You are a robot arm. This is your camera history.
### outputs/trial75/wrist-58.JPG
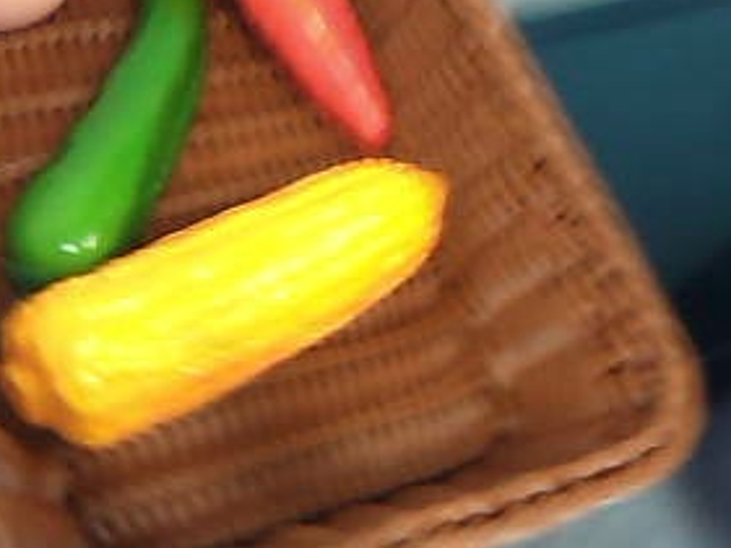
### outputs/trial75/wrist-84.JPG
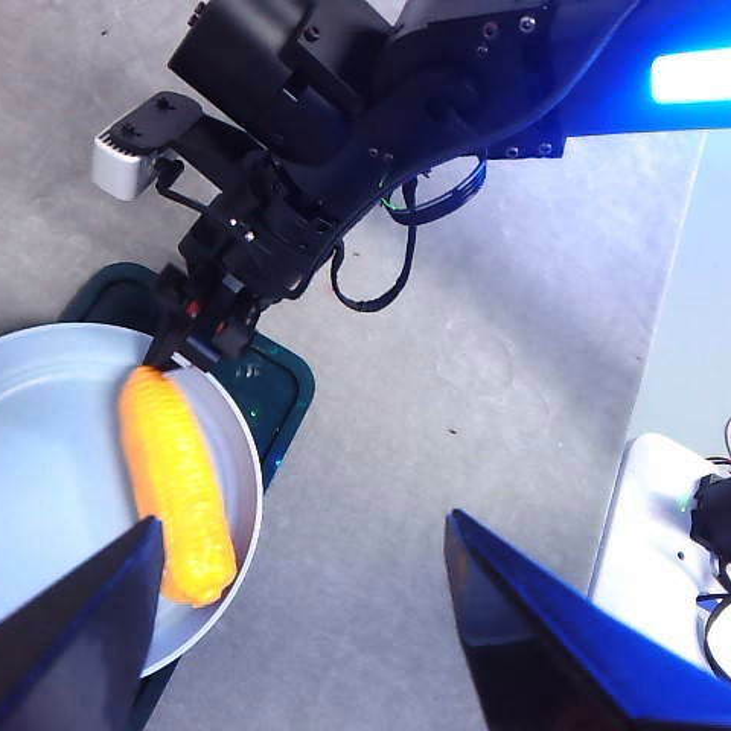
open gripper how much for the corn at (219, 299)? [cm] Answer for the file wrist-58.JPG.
It measures about 4.3 centimeters.
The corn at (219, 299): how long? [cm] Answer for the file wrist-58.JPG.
13.4 centimeters or so.
